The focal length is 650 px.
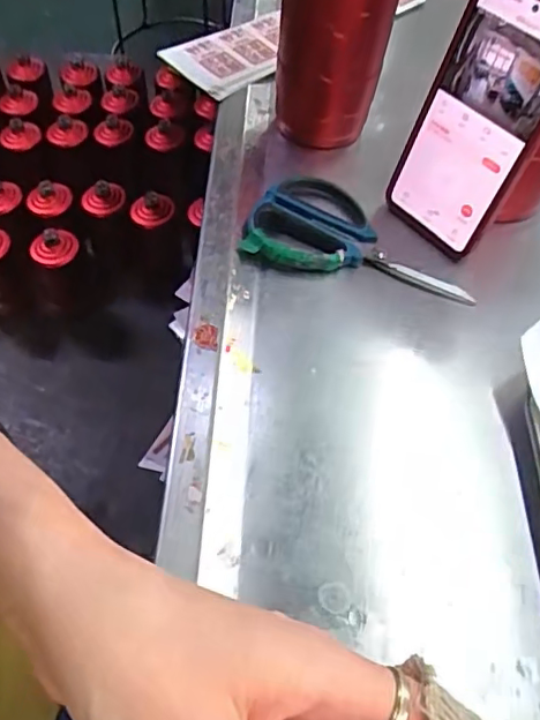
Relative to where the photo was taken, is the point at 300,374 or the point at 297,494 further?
the point at 300,374

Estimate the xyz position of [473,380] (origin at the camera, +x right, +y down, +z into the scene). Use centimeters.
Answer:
(12.4, 1.2, 40.5)

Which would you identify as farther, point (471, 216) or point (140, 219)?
point (140, 219)

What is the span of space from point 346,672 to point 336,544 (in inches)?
6.12

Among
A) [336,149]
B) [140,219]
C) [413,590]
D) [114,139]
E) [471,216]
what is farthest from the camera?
[114,139]

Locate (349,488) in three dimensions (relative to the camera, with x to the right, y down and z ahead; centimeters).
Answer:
(4.4, 7.3, 37.2)

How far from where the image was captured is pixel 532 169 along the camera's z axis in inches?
18.10

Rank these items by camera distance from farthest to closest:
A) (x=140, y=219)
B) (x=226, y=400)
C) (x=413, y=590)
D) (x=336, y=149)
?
(x=140, y=219), (x=336, y=149), (x=226, y=400), (x=413, y=590)

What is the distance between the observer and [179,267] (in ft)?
3.732

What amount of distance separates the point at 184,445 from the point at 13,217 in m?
0.864

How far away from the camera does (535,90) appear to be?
1.283 ft

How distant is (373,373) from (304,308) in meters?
0.069

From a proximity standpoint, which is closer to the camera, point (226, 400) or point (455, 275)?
point (226, 400)

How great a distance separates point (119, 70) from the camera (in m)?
1.277

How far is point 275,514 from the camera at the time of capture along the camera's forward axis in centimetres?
35.7

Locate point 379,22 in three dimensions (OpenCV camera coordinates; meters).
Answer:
(0.075, -0.234, 0.447)

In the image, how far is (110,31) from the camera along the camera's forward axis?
6.051ft

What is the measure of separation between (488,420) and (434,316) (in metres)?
0.080

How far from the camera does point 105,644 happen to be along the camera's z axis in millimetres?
177

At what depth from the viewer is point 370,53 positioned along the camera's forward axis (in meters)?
0.463

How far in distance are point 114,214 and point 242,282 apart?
0.710 m

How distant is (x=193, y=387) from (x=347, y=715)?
227 mm

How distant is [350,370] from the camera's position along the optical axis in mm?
414
